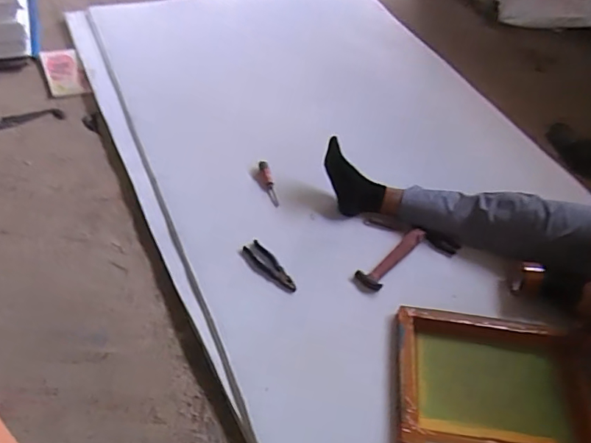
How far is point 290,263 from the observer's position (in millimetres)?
1314

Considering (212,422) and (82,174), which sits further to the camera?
(82,174)

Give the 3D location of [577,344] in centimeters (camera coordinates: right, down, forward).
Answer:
(68.9, 30.3, 115.4)

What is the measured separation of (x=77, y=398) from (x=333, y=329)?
609 mm

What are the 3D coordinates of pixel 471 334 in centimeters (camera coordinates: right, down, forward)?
(45.2, 29.2, 121.8)

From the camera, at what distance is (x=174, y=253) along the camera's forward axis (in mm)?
1332

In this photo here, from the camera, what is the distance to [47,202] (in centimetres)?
145.7

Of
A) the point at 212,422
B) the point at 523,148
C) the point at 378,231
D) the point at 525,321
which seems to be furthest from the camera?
the point at 523,148

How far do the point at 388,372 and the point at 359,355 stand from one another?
0.080 m

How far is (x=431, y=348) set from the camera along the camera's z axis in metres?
1.224

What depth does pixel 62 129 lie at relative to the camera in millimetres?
1659

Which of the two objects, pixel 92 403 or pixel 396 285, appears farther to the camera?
pixel 396 285

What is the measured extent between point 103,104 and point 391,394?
1.409 m

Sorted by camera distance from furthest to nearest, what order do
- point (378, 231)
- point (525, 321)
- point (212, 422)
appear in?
point (378, 231)
point (525, 321)
point (212, 422)

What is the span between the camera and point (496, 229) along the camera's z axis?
139.6 centimetres

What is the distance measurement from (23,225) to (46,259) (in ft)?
0.471

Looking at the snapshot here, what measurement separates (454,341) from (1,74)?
174.6cm

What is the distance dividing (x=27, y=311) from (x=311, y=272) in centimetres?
71.8

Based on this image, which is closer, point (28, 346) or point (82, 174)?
point (28, 346)

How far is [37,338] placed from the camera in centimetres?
115.1

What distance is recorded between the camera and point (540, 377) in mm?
1156

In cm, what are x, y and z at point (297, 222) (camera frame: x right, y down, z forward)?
(0.9, 0.9, 141.0)

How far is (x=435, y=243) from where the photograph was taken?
1420 millimetres
